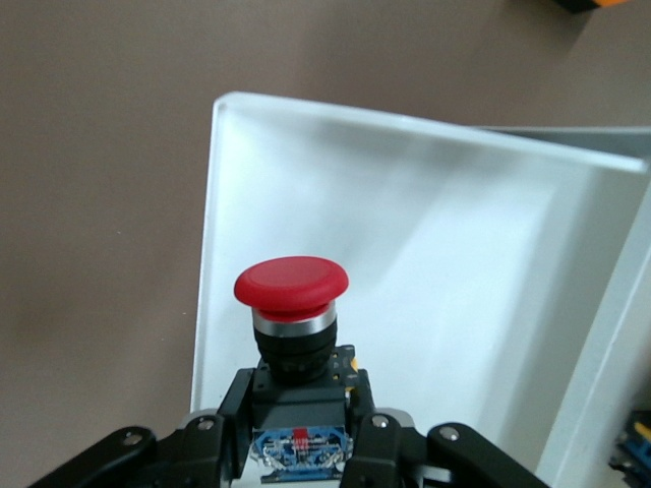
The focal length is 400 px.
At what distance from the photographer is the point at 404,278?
237 millimetres

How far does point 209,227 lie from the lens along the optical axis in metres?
0.214

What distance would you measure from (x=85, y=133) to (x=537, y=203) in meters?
0.336

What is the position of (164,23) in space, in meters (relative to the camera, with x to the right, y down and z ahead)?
(-0.126, -0.171, 0.301)

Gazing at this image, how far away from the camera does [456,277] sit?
9.34 inches

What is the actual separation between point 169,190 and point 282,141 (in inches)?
7.26

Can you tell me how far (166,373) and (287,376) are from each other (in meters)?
0.313

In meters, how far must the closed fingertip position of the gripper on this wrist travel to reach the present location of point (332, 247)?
0.087

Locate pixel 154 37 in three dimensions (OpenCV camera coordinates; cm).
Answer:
(-13.5, -16.2, 30.3)

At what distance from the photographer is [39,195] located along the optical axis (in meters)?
0.326

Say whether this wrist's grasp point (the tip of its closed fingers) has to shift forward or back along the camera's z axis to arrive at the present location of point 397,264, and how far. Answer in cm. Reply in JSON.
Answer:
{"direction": "forward", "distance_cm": 6.9}

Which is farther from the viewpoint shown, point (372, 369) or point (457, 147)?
point (372, 369)

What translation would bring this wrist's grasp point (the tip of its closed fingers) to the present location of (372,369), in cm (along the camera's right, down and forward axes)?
(4.1, 2.3, 9.7)

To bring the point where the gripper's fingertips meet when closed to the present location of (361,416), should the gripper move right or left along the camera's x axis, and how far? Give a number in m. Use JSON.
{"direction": "right", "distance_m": 0.021}

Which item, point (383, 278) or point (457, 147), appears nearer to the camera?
point (457, 147)

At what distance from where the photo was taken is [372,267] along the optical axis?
0.766ft

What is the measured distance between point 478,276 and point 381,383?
3.81 inches

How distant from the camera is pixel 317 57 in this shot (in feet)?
1.077

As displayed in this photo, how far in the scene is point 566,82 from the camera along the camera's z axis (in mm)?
372

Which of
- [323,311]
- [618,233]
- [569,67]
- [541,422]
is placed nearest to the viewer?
[323,311]

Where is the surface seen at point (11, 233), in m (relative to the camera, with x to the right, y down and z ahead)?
(-0.269, -0.010, 0.332)

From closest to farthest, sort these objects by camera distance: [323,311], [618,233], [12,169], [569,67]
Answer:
[323,311]
[618,233]
[12,169]
[569,67]

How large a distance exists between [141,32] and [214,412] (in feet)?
0.981

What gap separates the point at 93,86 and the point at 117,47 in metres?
0.037

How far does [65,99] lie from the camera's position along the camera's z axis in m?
0.306

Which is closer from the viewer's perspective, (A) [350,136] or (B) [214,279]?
(A) [350,136]

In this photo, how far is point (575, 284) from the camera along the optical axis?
0.222 metres
